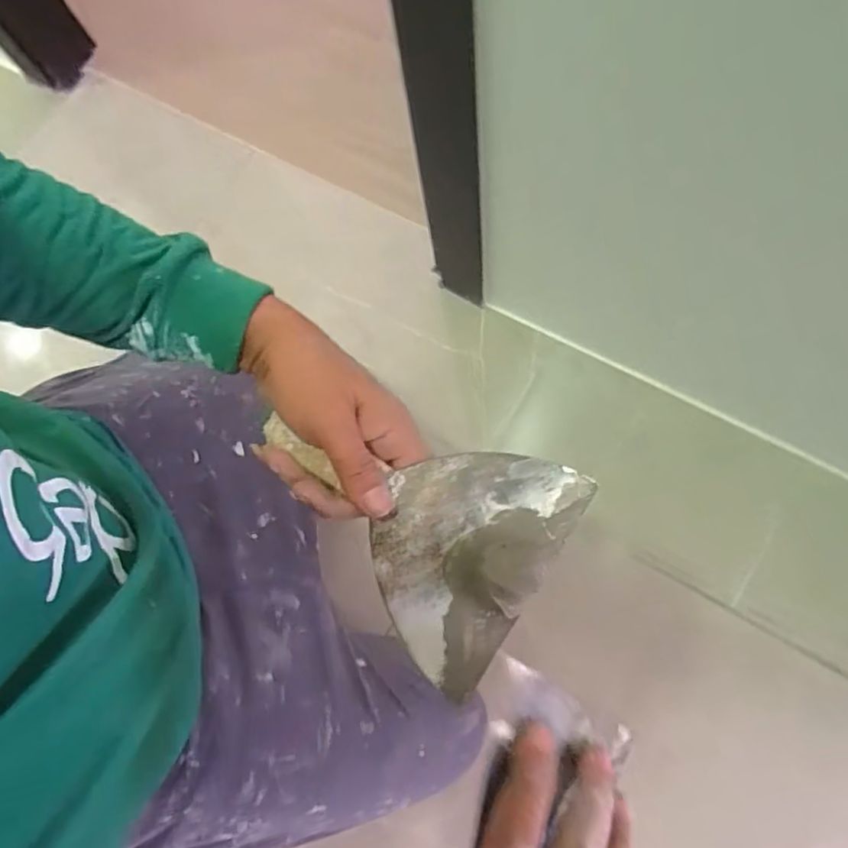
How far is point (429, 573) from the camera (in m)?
0.348
